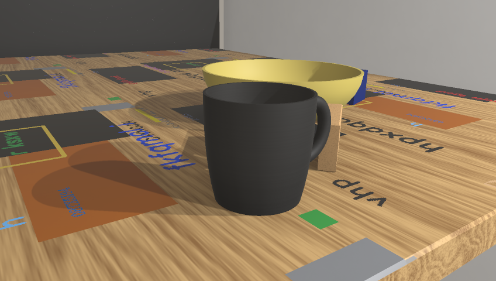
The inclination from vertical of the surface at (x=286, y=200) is 11°.
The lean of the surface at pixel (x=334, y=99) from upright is 24°.
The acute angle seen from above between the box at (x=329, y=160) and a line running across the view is 76°.
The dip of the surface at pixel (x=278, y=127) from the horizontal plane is 89°.
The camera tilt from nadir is 72°.
